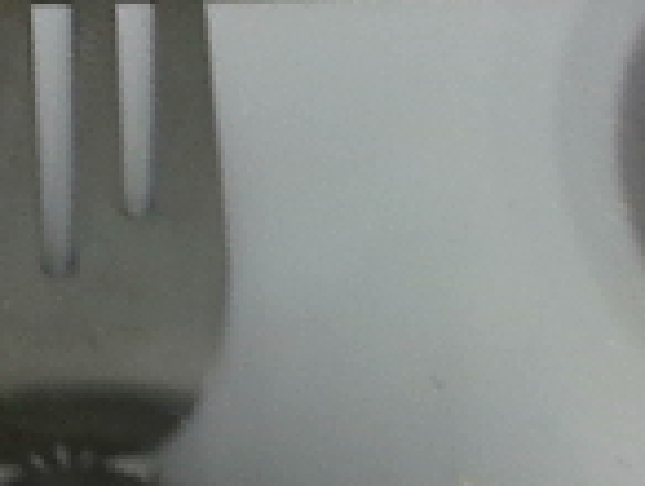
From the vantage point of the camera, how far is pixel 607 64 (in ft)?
0.669

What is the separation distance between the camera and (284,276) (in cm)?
18.1

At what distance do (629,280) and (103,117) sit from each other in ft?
0.252

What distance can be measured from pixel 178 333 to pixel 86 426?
1.7 cm

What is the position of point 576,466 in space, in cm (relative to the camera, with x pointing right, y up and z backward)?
(3.4, -3.0, -17.9)

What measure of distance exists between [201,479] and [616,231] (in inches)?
2.76

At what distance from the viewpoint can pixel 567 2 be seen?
0.207m

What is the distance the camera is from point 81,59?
0.183m

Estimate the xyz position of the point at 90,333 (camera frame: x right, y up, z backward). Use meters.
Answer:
(-0.029, -0.011, -0.169)

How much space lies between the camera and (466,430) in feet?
0.584

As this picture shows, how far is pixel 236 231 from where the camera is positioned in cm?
18.2

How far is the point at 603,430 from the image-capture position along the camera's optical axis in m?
0.182

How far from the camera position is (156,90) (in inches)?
7.23

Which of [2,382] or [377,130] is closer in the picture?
[2,382]

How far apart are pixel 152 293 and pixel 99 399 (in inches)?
0.61

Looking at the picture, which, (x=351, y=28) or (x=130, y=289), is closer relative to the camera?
(x=130, y=289)

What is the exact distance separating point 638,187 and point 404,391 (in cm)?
4.9

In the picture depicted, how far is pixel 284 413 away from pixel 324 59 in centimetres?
5.3

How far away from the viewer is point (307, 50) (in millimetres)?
195

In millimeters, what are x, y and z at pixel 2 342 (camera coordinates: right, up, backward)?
(-39, -12, -167)
